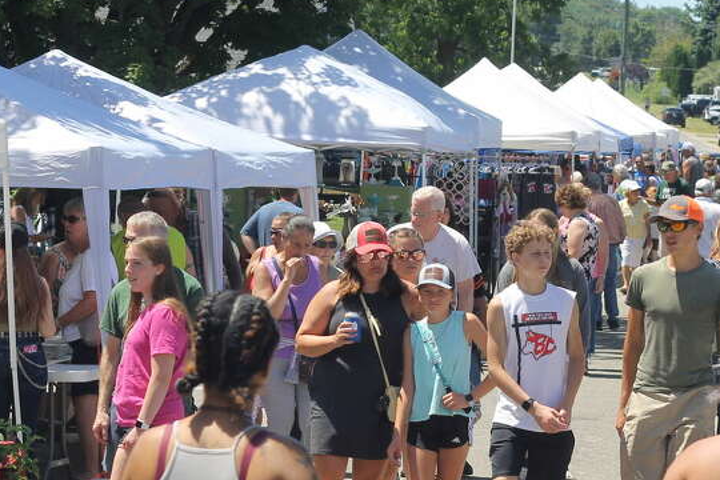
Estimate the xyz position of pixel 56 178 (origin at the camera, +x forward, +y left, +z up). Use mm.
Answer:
(13325, 2222, 456)

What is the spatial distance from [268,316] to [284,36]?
24565 mm

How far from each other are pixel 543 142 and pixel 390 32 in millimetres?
34377

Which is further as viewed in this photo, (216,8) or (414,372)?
(216,8)

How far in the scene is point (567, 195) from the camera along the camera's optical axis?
17301mm

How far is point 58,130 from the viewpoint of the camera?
13.6 meters

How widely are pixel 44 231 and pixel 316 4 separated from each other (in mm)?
9301

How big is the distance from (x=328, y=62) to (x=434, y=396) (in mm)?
11827

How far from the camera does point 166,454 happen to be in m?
4.05

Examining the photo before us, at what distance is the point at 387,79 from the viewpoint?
22.6m

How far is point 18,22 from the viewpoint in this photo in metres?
26.2

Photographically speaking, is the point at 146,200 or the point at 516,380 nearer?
the point at 516,380

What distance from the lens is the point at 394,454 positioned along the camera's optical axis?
9.09 metres

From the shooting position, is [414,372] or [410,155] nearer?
[414,372]

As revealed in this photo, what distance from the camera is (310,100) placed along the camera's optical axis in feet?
64.9

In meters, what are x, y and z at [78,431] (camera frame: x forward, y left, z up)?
(13.20, 2.05, -1.39)

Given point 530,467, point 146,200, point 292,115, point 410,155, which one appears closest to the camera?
point 530,467

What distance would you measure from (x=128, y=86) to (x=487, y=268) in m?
10.9

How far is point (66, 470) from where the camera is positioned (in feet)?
42.0

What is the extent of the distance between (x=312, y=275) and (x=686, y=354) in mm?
3125

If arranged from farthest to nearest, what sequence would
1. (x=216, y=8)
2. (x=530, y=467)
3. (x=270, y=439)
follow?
1. (x=216, y=8)
2. (x=530, y=467)
3. (x=270, y=439)

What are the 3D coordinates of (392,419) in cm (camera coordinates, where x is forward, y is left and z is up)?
(915, -16, -90)

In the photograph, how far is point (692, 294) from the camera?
28.2 ft
